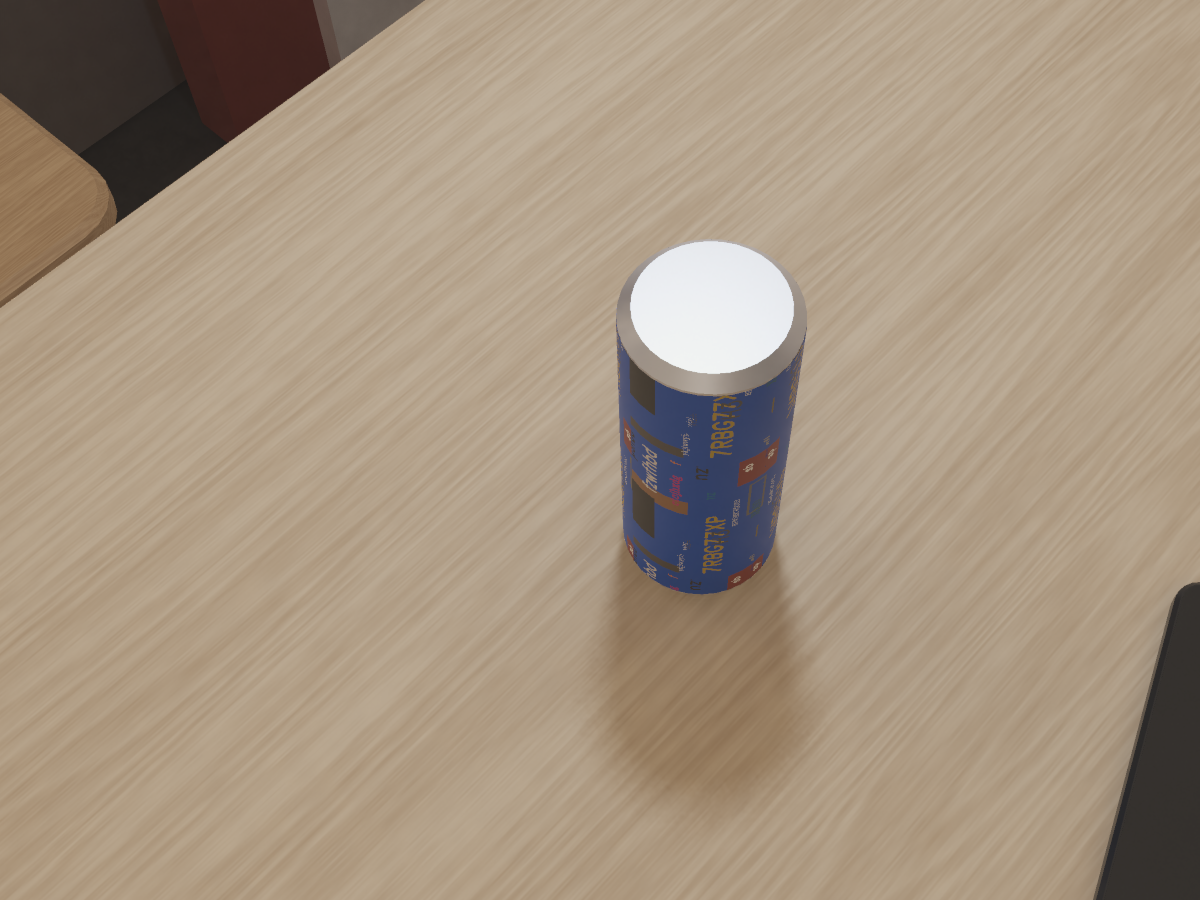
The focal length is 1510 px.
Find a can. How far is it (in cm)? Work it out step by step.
Position in the image: (706, 410)
Edge pixels: (619, 417), (792, 417)
Span in the image = 792 − 619 = 173 px
Physical span ≈ 5.1 cm
Distance = focal length × physical span / span in the image = 1510 × 5.1 / 173 = 44.5 cm
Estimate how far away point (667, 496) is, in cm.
46.0
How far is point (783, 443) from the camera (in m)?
0.452
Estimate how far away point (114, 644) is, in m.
0.515
